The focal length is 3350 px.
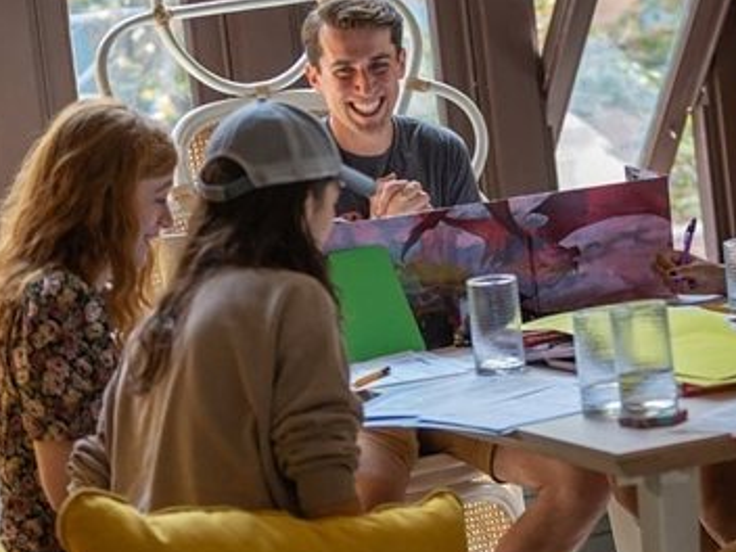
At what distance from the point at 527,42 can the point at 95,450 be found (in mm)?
3257

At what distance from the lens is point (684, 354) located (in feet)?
15.3

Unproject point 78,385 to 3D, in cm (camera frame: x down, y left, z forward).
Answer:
(15, 39, 459)

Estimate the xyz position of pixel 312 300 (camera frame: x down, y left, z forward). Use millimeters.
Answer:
(29, 67, 4054)

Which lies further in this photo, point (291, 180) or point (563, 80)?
point (563, 80)

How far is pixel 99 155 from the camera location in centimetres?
480

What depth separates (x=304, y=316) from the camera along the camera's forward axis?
13.2ft

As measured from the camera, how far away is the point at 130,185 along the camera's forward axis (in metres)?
4.81

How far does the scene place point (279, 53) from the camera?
285 inches

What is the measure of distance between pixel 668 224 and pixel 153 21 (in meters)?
1.46

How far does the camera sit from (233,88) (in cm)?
643

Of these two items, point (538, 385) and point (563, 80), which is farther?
point (563, 80)

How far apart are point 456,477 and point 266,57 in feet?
6.19

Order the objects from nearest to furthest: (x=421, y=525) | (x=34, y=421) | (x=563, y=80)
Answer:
(x=421, y=525), (x=34, y=421), (x=563, y=80)

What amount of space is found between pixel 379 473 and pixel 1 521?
668 millimetres

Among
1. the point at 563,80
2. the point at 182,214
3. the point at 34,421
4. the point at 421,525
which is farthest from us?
the point at 563,80

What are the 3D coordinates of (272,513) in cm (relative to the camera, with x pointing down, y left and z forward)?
(28, 11, 393)

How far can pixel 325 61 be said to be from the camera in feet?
21.0

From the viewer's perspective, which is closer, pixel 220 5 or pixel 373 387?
pixel 373 387

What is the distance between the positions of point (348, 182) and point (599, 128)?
6.33ft

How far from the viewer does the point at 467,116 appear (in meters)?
7.42

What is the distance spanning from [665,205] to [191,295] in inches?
54.5

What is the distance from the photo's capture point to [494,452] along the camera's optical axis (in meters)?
5.48
